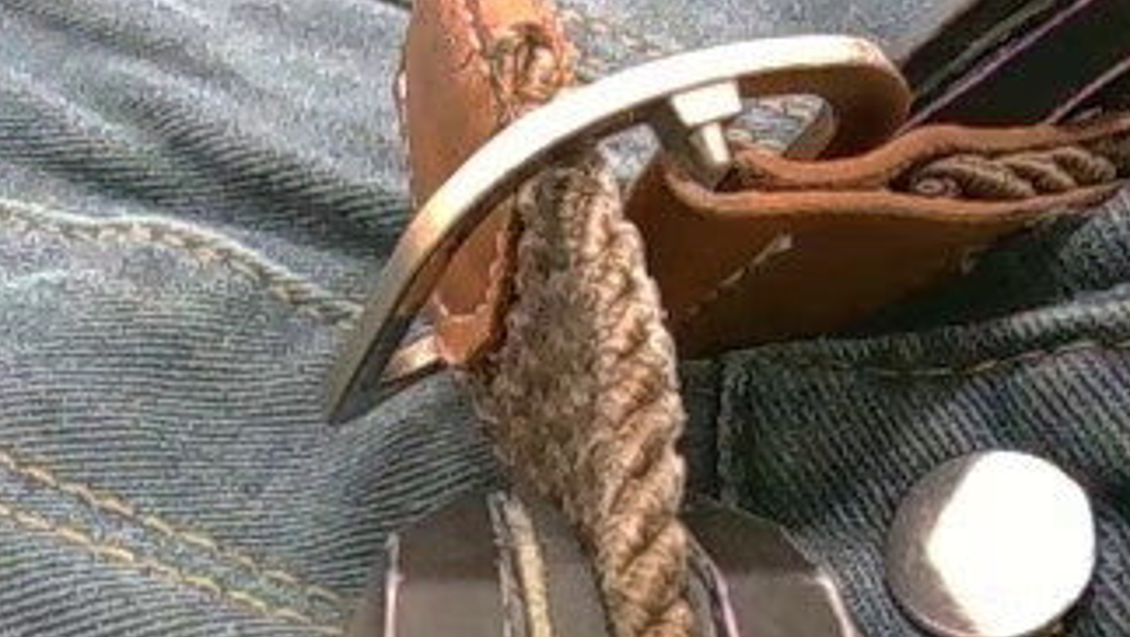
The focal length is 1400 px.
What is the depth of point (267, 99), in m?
0.170
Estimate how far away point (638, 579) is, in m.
0.072
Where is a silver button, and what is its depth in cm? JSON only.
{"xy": [995, 547], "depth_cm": 10.3}
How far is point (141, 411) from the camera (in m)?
0.124
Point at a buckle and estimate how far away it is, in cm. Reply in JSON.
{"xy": [690, 92], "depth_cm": 8.8}
